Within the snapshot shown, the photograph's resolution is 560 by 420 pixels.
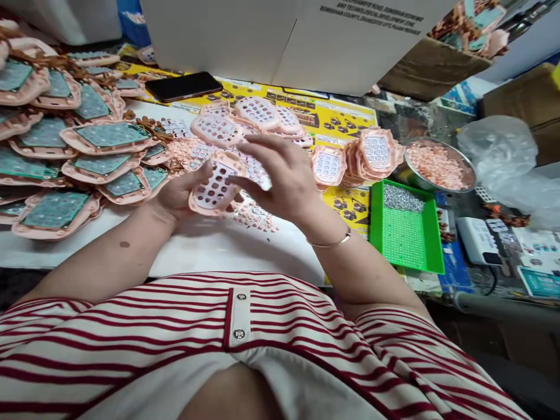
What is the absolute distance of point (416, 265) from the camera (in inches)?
17.81

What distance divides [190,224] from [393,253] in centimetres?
41.7

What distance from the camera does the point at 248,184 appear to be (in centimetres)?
20.6

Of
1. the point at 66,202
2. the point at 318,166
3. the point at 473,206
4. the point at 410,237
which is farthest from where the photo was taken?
the point at 473,206

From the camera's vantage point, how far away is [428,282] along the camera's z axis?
0.464 m

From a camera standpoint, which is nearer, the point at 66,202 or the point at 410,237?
the point at 66,202

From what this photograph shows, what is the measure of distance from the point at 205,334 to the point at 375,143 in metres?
0.476

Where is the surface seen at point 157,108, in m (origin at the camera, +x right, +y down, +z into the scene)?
(-0.262, -0.289, 0.368)

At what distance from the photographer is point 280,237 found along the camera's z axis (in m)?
0.360

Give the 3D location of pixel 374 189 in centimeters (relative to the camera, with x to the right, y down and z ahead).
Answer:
(21.4, -6.2, 47.8)

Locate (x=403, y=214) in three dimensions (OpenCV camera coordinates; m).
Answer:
(0.280, 0.014, 0.490)

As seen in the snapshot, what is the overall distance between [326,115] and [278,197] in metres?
0.497

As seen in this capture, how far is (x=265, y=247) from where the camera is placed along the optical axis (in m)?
0.344

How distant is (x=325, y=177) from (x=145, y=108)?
16.53 inches

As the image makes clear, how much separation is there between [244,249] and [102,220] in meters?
0.241

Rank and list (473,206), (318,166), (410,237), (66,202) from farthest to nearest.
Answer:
(473,206) → (410,237) → (318,166) → (66,202)

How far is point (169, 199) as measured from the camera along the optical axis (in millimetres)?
214

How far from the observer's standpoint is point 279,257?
1.139ft

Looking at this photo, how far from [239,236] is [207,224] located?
2.44 inches

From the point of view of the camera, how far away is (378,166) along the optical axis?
39.7cm

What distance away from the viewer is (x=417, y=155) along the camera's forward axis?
54.3 centimetres

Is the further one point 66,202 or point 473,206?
point 473,206
